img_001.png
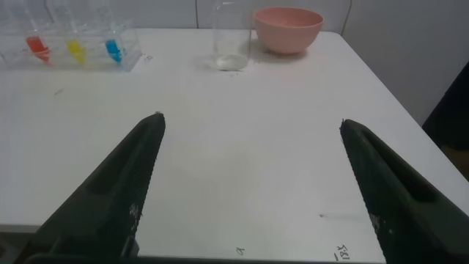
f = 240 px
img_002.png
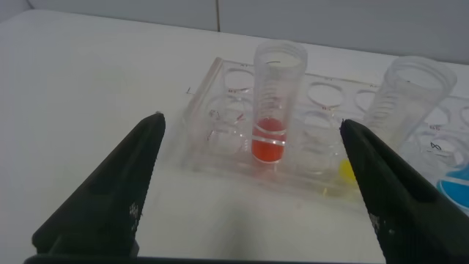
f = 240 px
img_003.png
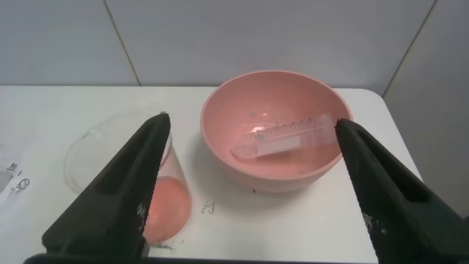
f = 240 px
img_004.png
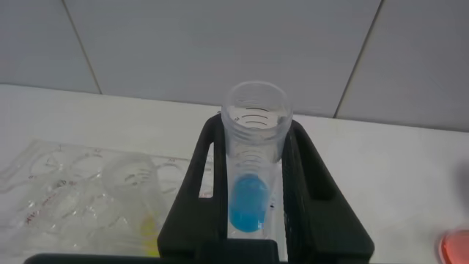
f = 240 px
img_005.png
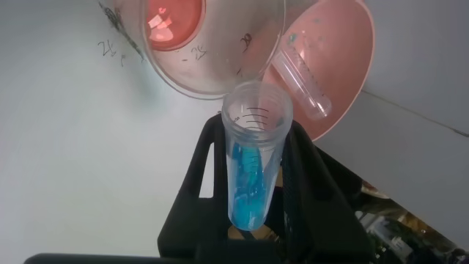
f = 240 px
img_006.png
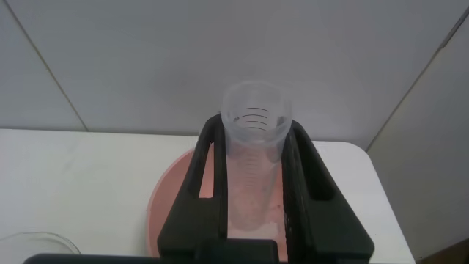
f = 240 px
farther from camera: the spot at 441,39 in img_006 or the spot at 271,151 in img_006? The spot at 441,39 in img_006 is deeper.
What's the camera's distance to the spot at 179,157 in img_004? 0.315 m from the camera.
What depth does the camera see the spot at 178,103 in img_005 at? About 0.246 m.
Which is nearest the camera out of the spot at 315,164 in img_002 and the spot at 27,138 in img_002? It looks like the spot at 315,164 in img_002 is nearer.
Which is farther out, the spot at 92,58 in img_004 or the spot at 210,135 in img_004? Probably the spot at 92,58 in img_004.
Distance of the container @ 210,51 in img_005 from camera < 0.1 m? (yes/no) No
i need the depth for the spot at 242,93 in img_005 About 0.121 m.
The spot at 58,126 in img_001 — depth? About 0.341 m.
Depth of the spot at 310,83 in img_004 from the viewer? Looks like 0.349 m.
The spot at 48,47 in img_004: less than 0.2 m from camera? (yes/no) No
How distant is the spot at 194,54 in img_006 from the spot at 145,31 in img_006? It's about 0.048 m.
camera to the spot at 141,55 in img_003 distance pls It's roughly 0.362 m from the lens.
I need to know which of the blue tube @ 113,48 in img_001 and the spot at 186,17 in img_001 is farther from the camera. The spot at 186,17 in img_001 lies farther out.
